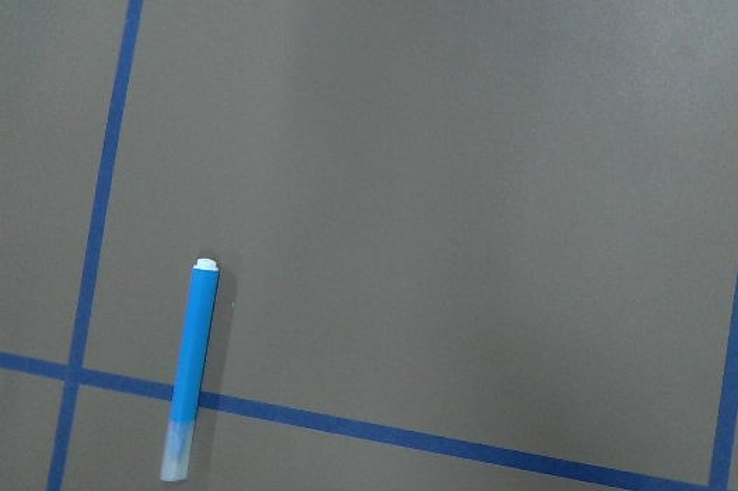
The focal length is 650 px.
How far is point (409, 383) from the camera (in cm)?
38.4
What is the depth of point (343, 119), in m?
0.400
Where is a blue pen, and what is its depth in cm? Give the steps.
Position in the image: (203, 280)
Edge pixels: (172, 480), (207, 259)
Apparent span = √((207 − 172)² + (480 − 259)²) = 224 px
Physical span ≈ 13.5 cm
Depth = focal length × physical span / apparent span = 650 × 13.5 / 224 = 39.2 cm
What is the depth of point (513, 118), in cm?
38.7
